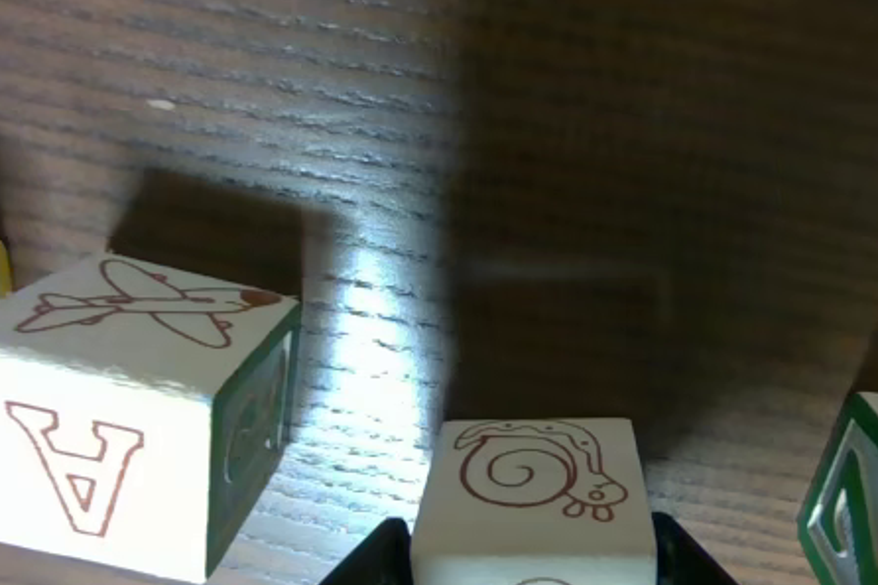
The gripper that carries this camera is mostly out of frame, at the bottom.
Looking through the gripper camera, what's the vertical distance between the gripper's aim line and the whitish block near (532, 538) in centimeters? Count down as positive.

-1.7

Looking through the gripper camera, what's the vertical distance between the gripper's aim line and the small whitish printed cube near (117, 377) in centimeters? Count down as positive.

-3.8

Operator question: is the small whitish printed cube near (117, 377) to the gripper's left in this view? Write 1 for yes and 0 for no.

1

Sideways, where's the whitish block near (532, 538) compared to the fingertips in centimeters? Use signs: + is left.

-0.2

